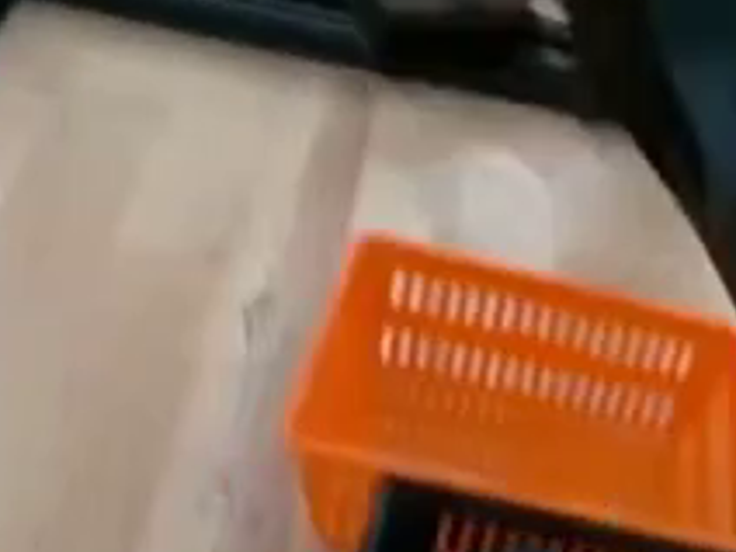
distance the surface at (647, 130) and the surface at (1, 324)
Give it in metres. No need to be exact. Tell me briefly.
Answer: The surface at (1, 324) lies at a distance from the surface at (647, 130) of about 0.30 m.
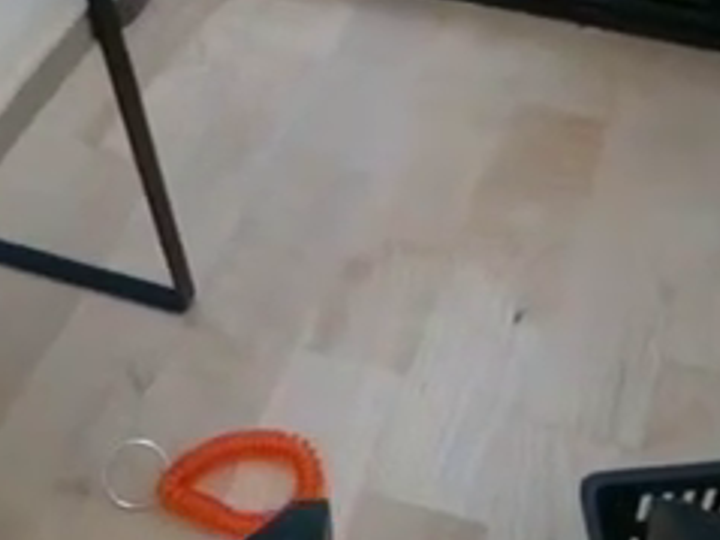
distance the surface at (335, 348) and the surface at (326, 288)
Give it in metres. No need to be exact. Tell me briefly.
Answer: The surface at (326, 288) lies at a distance from the surface at (335, 348) of about 0.03 m.
